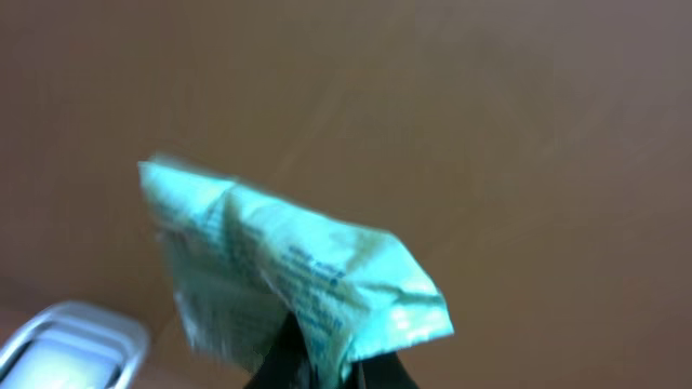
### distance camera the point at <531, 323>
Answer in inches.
13.3

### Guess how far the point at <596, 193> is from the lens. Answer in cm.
26.4

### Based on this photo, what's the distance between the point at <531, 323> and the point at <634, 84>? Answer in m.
0.226

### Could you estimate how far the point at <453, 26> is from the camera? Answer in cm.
21.7

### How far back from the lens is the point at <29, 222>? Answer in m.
0.337

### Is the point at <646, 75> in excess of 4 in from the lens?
Yes.

